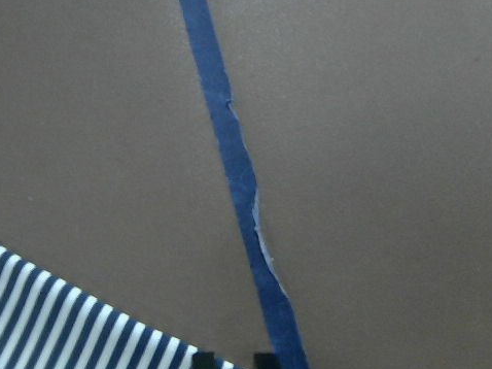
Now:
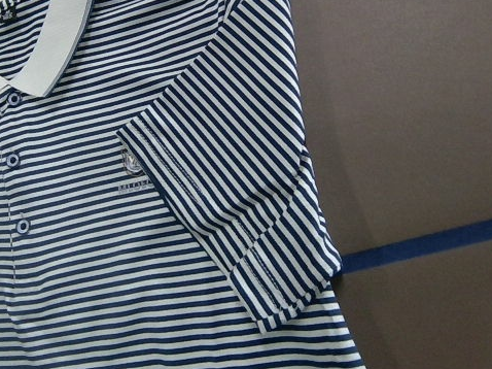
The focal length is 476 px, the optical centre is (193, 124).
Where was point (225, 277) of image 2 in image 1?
out of view
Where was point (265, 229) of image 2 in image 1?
out of view
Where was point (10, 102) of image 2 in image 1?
out of view
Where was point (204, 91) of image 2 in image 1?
out of view
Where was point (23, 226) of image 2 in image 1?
out of view
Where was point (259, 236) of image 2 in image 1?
out of view
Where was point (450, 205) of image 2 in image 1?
out of view
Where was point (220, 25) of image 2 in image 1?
out of view
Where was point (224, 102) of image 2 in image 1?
out of view
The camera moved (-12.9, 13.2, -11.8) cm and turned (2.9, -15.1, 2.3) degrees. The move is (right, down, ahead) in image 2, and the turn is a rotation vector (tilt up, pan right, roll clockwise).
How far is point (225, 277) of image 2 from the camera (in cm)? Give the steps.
Match in image 1: out of view, so can't triangulate
Depth ≈ 29.1 cm
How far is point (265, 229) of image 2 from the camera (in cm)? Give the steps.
Match in image 1: out of view, so can't triangulate
Depth ≈ 28.1 cm
